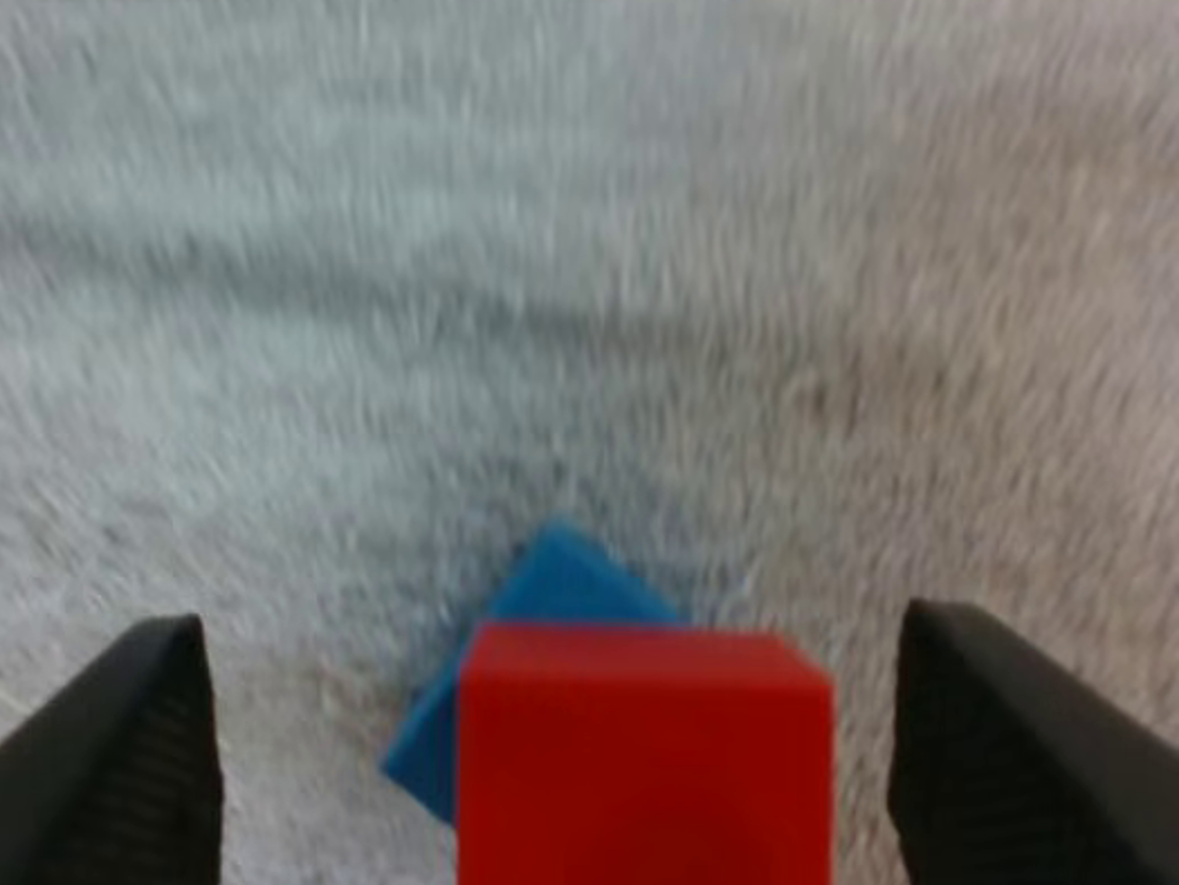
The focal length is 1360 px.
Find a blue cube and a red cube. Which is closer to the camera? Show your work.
Blue cube: at (540, 587), depth: about 18.3 cm
Red cube: at (645, 780), depth: about 13.1 cm
Compare the depths: 13.1 < 18.3
Closer to the camera: red cube
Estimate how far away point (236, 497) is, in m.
0.223
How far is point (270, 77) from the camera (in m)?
0.222
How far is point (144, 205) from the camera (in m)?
0.224
